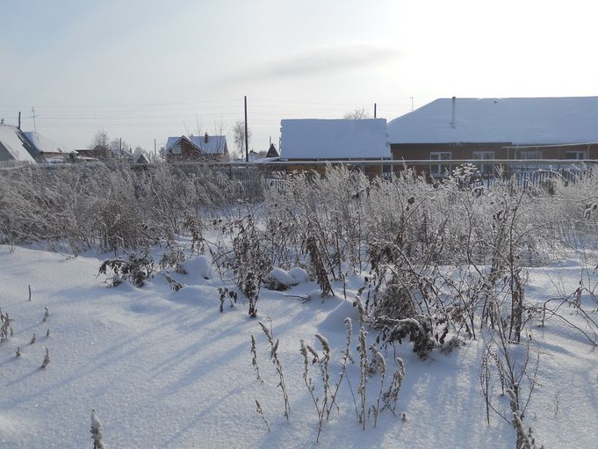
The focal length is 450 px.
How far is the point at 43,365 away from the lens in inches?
78.7

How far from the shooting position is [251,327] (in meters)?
2.65

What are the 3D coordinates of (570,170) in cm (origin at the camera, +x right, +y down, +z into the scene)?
(459, -91, 808)

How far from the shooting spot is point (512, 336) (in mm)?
2522

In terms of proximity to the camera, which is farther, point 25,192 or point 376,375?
point 25,192

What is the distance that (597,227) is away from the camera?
4.87 metres

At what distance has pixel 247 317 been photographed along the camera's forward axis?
9.21 ft

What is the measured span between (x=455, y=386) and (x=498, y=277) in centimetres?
83

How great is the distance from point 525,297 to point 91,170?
7557mm

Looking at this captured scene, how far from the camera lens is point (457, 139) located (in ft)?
89.8

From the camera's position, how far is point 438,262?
11.2 ft

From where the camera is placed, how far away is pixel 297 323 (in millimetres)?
2730

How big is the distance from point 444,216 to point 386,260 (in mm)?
1441

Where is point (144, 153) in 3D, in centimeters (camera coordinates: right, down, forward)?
(-353, -162, 1007)

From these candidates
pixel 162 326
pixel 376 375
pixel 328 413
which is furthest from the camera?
pixel 162 326

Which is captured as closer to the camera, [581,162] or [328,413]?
[328,413]

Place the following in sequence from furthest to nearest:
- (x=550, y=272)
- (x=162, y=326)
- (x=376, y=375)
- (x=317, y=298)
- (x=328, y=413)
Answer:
(x=550, y=272), (x=317, y=298), (x=162, y=326), (x=376, y=375), (x=328, y=413)

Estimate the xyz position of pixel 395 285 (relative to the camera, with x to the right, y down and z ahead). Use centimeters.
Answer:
(50, 31, 239)

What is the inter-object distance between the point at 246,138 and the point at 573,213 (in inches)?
1071

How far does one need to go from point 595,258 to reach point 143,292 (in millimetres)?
3896

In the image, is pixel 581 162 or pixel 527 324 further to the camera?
pixel 581 162

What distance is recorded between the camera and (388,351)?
240 cm

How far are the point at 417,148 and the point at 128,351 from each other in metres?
27.8
